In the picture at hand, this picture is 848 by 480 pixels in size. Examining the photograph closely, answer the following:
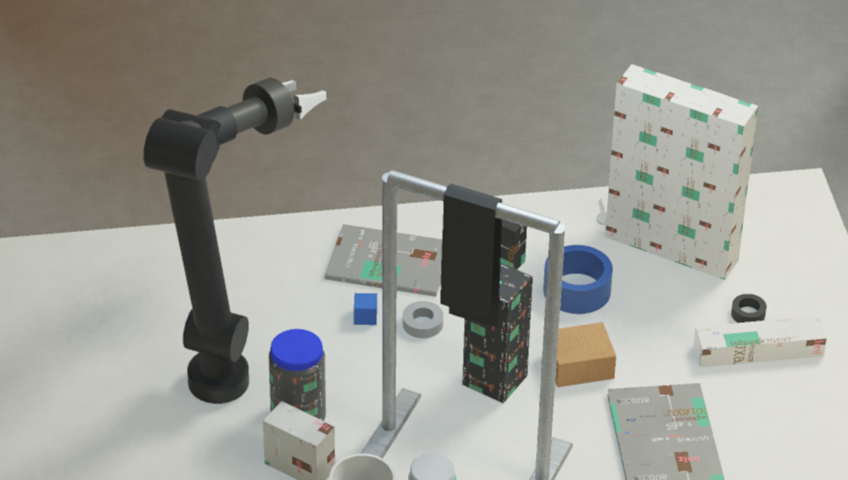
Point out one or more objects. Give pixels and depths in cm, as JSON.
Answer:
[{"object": "box", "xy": [759, 341], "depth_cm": 382.2}]

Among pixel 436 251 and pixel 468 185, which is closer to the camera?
pixel 436 251

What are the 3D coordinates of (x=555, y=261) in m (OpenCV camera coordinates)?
(0.169, 0.028, 3.368)

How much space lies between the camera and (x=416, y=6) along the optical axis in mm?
5502

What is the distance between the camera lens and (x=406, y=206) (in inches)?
161.12

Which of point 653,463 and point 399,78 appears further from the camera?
point 399,78

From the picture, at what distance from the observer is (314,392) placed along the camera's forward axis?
3675mm

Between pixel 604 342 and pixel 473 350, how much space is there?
0.659 feet

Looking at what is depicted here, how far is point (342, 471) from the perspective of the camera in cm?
359.0

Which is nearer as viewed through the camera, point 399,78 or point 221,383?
point 221,383

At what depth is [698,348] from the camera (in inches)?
150.98

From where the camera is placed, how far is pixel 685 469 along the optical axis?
12.032ft

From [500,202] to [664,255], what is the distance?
27.16 inches

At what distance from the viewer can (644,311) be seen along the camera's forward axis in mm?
3922

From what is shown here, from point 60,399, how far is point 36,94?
1607 mm

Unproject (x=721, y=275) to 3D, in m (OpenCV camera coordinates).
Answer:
(0.451, 0.054, 3.972)

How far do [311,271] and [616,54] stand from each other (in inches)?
62.16

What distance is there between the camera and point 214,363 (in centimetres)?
373.4
